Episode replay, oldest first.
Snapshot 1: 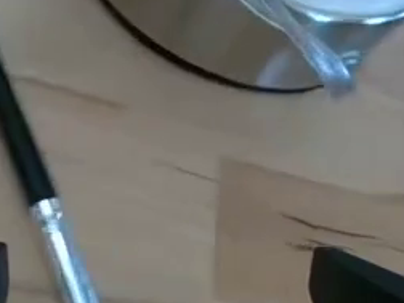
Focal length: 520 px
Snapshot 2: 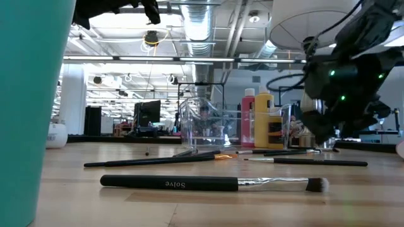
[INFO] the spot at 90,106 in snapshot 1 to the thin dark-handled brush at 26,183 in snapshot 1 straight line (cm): 3.2
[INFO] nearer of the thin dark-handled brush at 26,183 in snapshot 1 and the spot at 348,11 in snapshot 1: thin dark-handled brush at 26,183 in snapshot 1
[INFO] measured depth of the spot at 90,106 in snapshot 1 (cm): 14.7
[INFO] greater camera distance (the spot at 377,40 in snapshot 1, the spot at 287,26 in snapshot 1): spot at 377,40 in snapshot 1
